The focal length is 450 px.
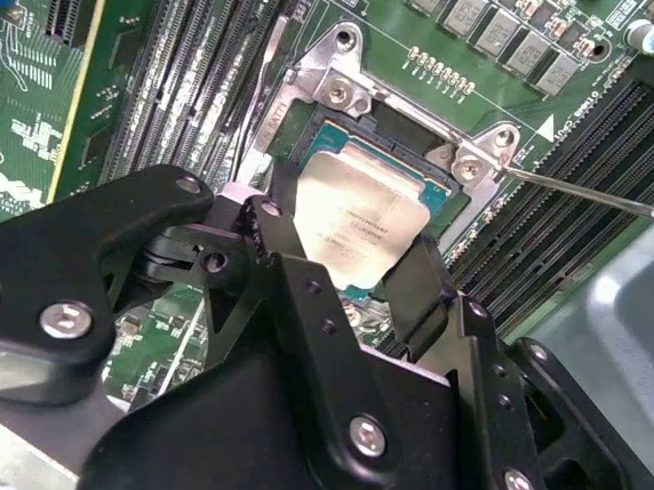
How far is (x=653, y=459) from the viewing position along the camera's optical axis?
124 millimetres

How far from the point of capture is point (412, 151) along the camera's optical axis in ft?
0.464

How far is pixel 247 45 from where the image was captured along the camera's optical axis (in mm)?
125

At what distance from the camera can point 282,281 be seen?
84 millimetres

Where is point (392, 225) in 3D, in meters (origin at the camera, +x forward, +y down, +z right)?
(0.144, -0.006, 0.021)

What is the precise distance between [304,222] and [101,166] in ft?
0.219

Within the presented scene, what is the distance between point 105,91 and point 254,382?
0.292 feet

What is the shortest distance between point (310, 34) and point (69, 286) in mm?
94

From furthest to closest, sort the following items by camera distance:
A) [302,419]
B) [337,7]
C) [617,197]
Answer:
[617,197] > [337,7] > [302,419]

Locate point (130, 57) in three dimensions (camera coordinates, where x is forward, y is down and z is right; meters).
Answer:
(0.120, -0.051, -0.053)

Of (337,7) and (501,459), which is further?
(337,7)

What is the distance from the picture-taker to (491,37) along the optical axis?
11.7cm

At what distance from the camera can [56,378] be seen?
5.6 centimetres

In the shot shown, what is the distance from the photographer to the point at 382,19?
0.400 ft

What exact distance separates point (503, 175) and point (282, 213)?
2.86 inches

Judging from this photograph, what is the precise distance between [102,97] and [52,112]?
0.037 m

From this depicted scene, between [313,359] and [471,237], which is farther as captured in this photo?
[471,237]

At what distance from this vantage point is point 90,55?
0.320ft

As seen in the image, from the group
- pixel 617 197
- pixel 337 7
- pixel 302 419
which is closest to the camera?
pixel 302 419

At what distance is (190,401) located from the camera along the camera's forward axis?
0.203 feet

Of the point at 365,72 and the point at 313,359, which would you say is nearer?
the point at 313,359

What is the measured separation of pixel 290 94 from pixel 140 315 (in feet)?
0.367

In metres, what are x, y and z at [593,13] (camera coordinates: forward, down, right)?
(0.119, -0.062, 0.071)
